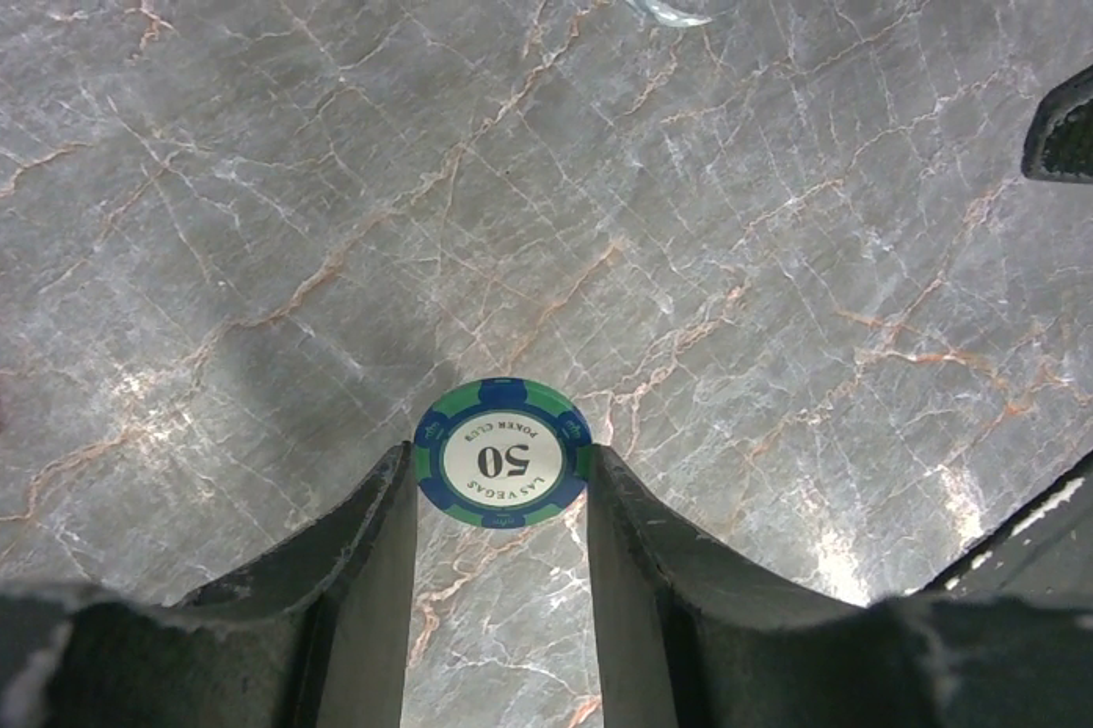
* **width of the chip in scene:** 3.7 centimeters
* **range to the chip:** 14.2 centimeters
